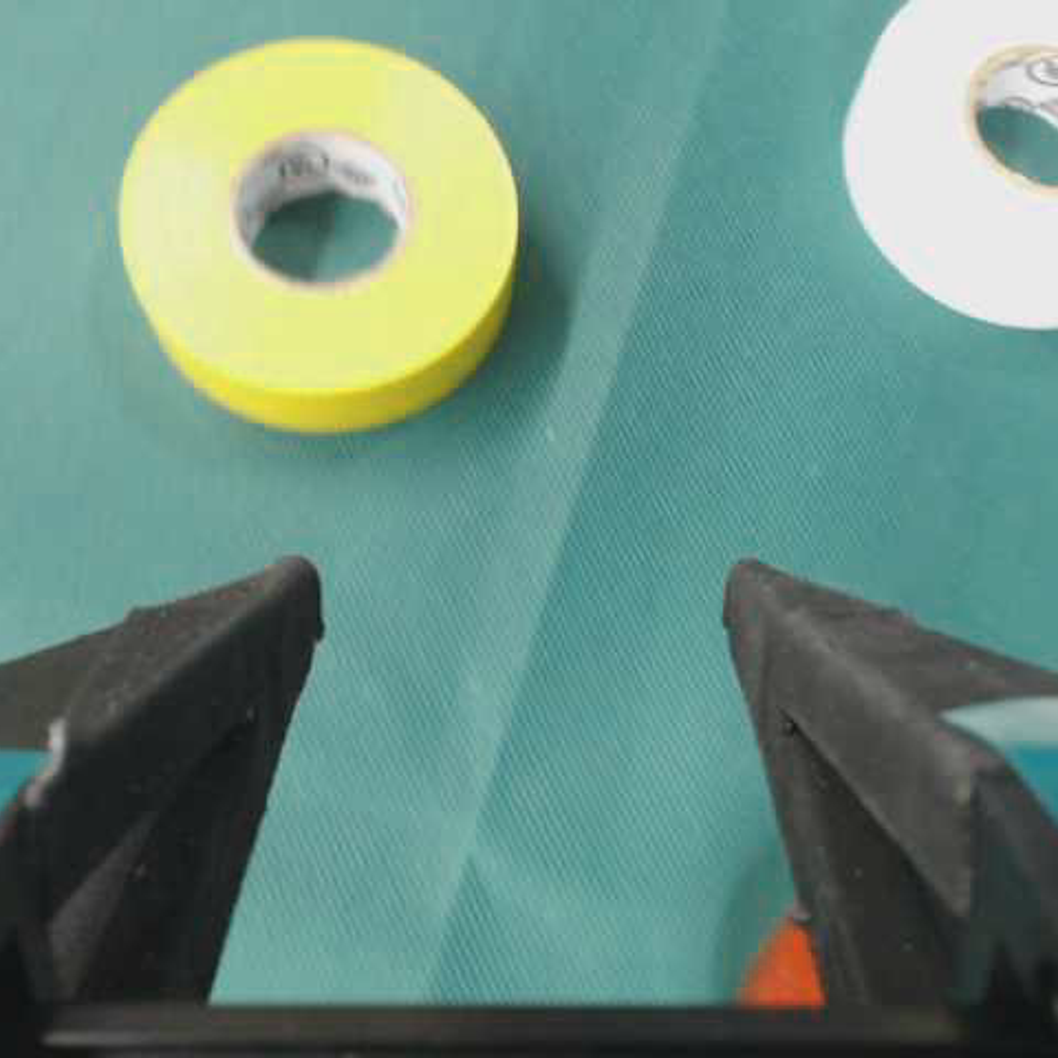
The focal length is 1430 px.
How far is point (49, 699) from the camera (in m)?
0.10
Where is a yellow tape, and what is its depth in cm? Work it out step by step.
Pixel: (289, 120)
Edges: (122, 235), (516, 235)
Apparent span = 516 - 122 = 394 px
Actual span ≈ 7.2 cm
Depth = focal length · actual span / apparent span = 1430 · 7.2 / 394 = 26.1 cm
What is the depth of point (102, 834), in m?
0.10
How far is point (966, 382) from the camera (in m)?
0.29
